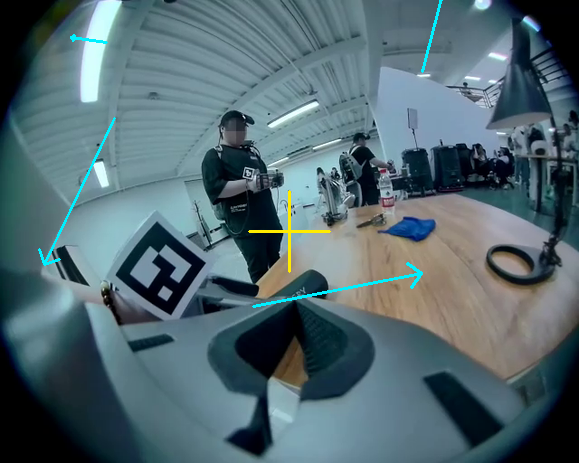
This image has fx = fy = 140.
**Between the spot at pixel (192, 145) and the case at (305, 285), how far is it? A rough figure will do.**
4.2 m

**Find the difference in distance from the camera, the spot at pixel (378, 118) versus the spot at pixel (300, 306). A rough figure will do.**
2.0 m

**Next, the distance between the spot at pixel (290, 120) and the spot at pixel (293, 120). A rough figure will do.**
0.1 m

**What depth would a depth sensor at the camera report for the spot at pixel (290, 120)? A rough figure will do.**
3.2 m

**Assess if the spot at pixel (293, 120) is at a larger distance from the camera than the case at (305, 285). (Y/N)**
Y

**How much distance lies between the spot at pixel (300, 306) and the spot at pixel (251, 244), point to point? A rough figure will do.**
0.8 m

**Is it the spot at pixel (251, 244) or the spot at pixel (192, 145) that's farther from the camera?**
The spot at pixel (192, 145)

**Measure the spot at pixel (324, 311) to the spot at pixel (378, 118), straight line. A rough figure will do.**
3.7 m

